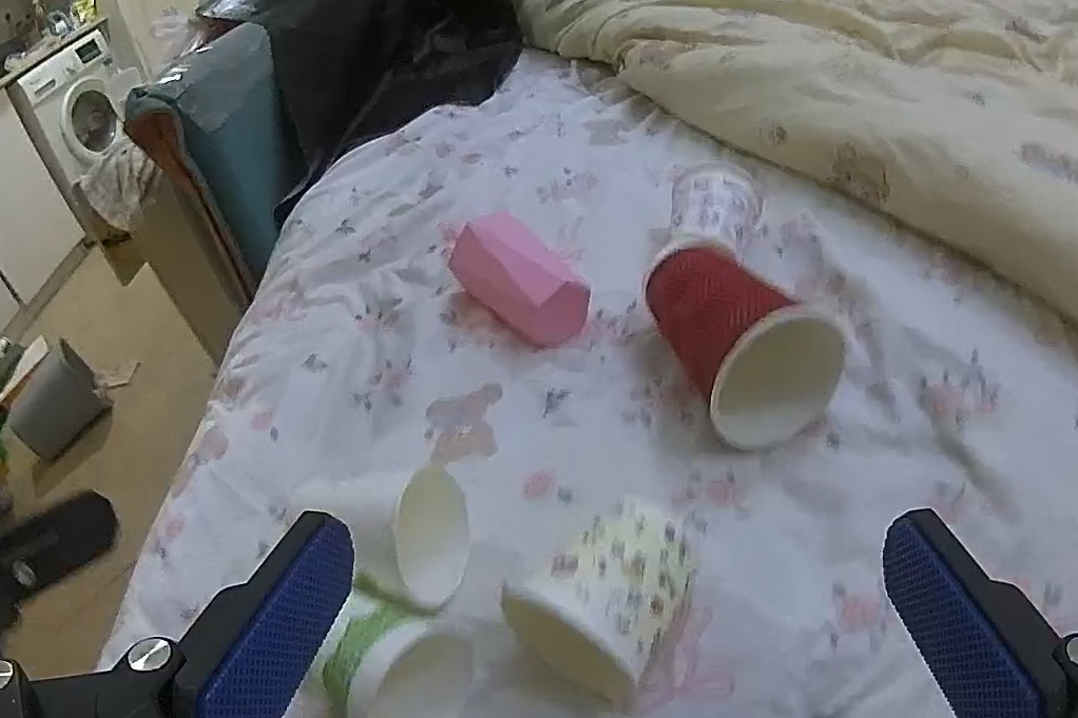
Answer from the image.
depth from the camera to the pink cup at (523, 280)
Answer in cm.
43.1 cm
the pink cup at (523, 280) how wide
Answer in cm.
6.1 cm
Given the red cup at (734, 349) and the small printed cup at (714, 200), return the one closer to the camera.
The red cup
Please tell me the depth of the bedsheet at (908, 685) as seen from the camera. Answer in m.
0.240 m
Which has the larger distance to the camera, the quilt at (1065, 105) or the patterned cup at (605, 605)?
The quilt
